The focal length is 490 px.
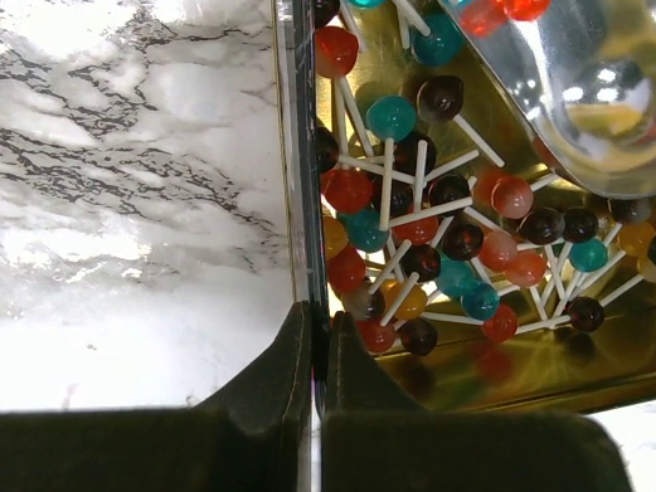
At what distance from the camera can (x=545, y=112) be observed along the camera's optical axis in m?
0.136

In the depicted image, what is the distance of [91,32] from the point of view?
0.138 m

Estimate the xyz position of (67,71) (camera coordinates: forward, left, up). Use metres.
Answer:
(0.140, 0.071, 0.048)

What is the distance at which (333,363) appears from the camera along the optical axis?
9.9cm

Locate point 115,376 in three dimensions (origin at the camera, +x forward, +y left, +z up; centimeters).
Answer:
(17.5, 7.5, -4.6)

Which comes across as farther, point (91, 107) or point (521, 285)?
point (521, 285)

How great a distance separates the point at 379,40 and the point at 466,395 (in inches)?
4.79

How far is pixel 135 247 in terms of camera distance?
160 mm

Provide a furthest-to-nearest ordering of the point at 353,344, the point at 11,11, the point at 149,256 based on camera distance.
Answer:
1. the point at 149,256
2. the point at 11,11
3. the point at 353,344

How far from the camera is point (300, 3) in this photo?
0.288 feet

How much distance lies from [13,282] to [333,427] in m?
0.158

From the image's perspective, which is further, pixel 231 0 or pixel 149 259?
pixel 149 259

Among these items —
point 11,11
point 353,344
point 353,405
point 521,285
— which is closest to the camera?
point 353,405

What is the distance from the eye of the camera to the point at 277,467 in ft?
0.165

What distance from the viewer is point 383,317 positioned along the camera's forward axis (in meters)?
0.173

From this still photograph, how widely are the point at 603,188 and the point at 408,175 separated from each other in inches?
2.30

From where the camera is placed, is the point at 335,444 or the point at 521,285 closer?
the point at 335,444

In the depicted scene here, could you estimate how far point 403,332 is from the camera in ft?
0.590

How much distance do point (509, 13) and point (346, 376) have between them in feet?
0.337

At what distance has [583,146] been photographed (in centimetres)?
13.8

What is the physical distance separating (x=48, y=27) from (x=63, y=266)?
0.069 metres

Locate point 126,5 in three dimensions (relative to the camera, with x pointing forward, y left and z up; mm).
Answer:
(137, 54, 65)

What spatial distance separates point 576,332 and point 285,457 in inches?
7.12
